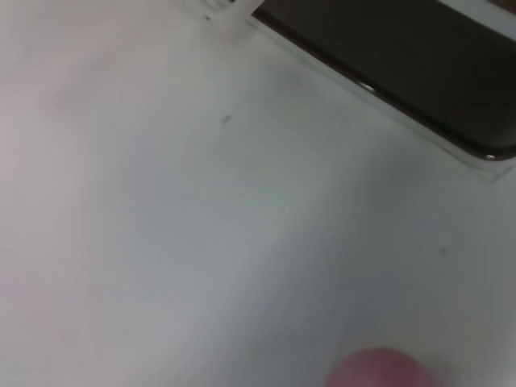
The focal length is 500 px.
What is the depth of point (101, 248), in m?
0.260
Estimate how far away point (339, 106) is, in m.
0.258
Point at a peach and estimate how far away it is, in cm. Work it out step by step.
Position in the image: (379, 368)
Edge pixels: (335, 367), (424, 367)
Apparent span = 424 - 335 = 89 px
True span: about 3.9 cm
Distance = focal length * true span / apparent span = 500 * 3.9 / 89 = 21.9 cm
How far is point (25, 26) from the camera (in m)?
0.301
